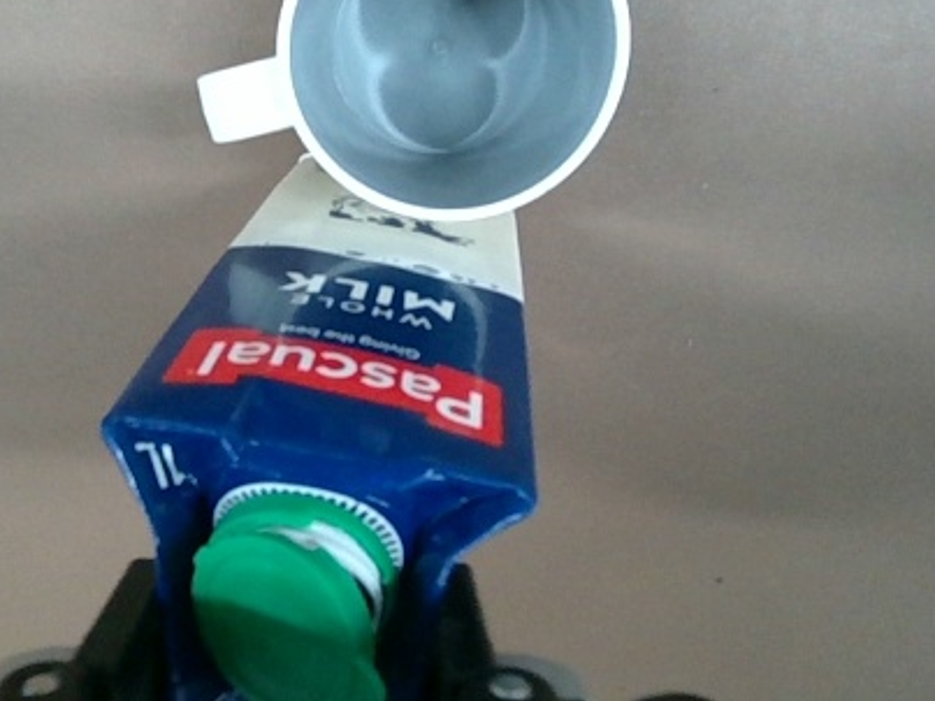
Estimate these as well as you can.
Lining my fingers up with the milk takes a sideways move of 0.3 in to the right.
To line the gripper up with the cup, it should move 1.7 in to the right and 5.4 in up.
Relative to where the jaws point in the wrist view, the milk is 2.0 in up.
